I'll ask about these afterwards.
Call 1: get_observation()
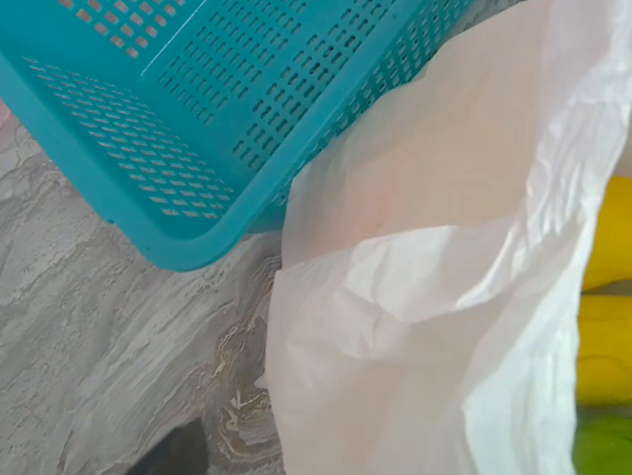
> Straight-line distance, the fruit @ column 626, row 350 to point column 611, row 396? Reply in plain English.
approx 23 mm
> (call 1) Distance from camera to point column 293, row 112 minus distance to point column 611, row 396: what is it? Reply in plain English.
160 mm farther.
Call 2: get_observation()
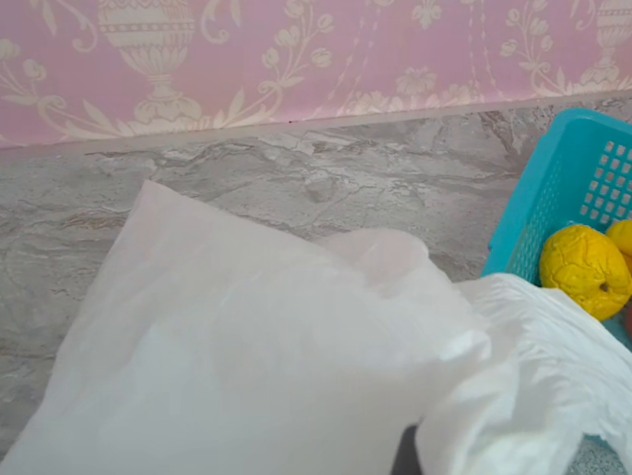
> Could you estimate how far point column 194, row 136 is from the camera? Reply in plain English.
594 mm from the camera.
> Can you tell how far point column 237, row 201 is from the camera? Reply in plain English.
That's 531 mm.
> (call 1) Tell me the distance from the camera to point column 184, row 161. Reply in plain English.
Its depth is about 382 mm.
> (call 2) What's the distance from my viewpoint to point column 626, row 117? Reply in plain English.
Looks like 617 mm.
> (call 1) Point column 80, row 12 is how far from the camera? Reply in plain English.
Its depth is about 409 mm.
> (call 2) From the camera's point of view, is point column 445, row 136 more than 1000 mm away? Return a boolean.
False
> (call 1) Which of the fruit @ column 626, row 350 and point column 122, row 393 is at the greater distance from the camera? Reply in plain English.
That would be point column 122, row 393.
